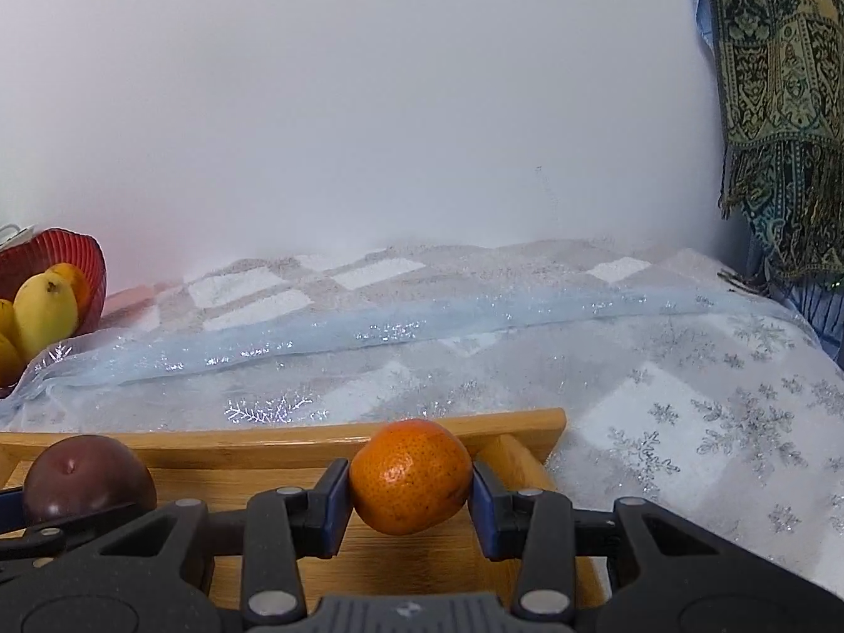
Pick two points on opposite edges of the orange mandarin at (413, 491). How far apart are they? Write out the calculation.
Physical size: about 3.2 cm
Opposite edges: (404, 420), (419, 532)
Size in the image = sqrt((419 - 404)^2 + (532 - 420)^2) = 113 px
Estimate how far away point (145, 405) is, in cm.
28.2
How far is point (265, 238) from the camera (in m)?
0.54
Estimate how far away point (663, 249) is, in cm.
44.9
